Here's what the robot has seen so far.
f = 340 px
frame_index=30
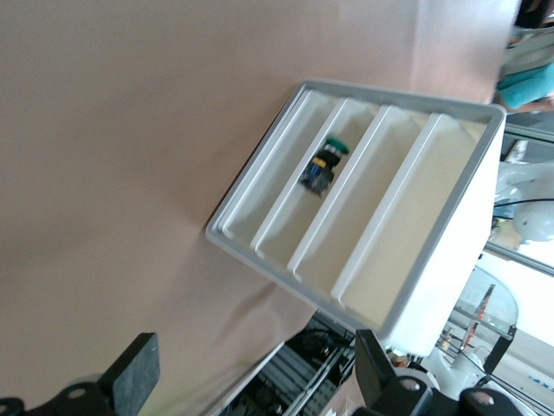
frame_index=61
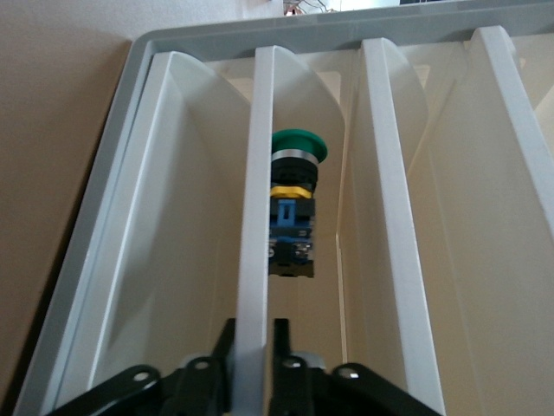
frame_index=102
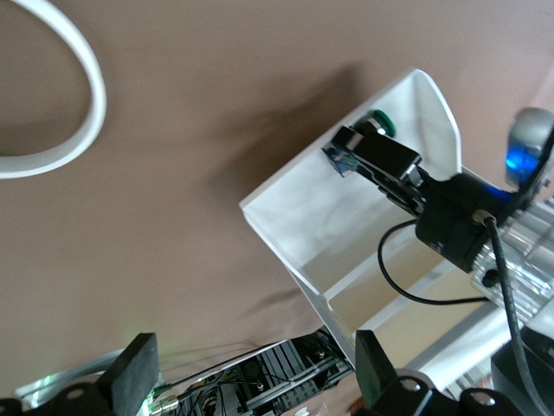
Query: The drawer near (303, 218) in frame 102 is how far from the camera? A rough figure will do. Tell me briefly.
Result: The camera is 18 in from the drawer near (303, 218) in frame 102.
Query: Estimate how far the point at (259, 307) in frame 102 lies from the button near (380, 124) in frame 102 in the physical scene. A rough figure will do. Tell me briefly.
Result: 19 in
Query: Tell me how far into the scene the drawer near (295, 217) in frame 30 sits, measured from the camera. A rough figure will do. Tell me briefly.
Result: Maybe 18 in.
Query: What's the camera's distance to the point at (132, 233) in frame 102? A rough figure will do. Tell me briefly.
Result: I'd estimate 17 in.
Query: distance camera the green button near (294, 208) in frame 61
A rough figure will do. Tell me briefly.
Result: I'd estimate 7 in.
